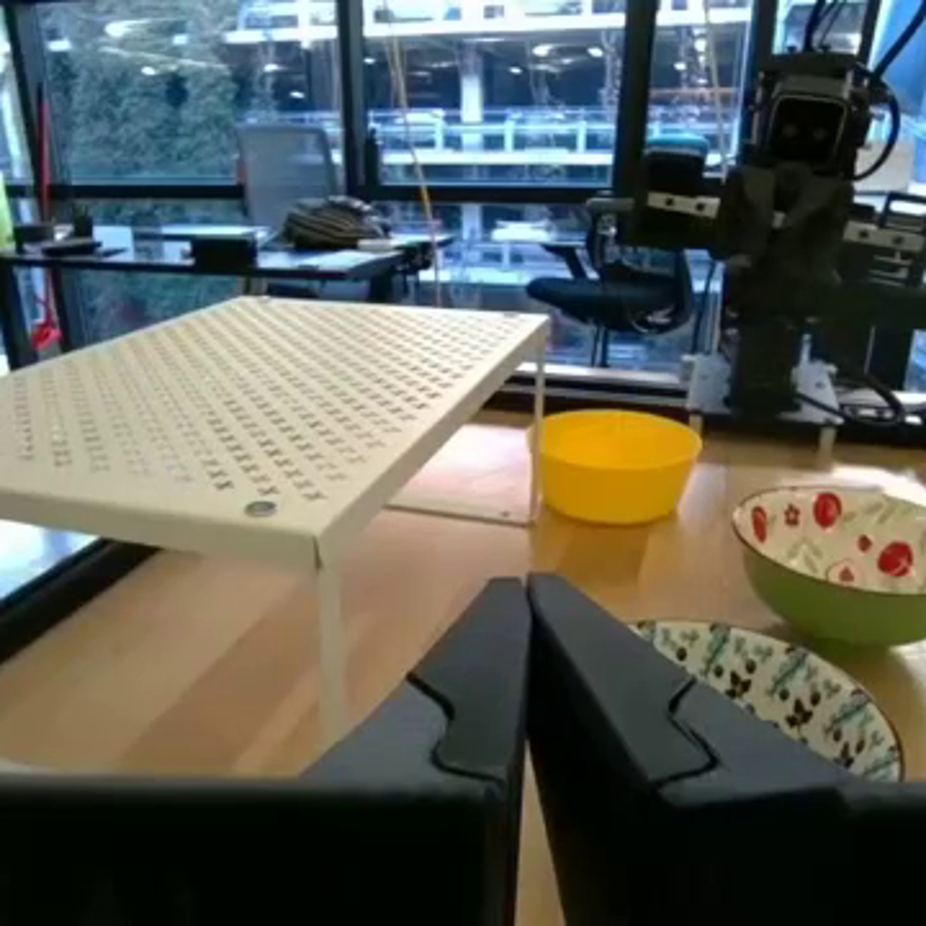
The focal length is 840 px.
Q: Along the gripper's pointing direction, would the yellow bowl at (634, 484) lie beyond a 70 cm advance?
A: nope
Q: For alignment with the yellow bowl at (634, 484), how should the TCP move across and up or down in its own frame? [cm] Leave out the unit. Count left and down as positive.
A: (-10.7, 13.6)
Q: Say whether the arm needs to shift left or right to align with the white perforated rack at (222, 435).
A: left
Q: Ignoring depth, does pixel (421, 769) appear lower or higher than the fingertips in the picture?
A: lower
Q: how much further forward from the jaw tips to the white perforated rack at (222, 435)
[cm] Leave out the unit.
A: 19.8
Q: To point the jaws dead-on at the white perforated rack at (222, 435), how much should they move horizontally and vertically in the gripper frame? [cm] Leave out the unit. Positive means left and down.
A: (9.5, 3.7)
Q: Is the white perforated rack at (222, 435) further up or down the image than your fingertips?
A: up
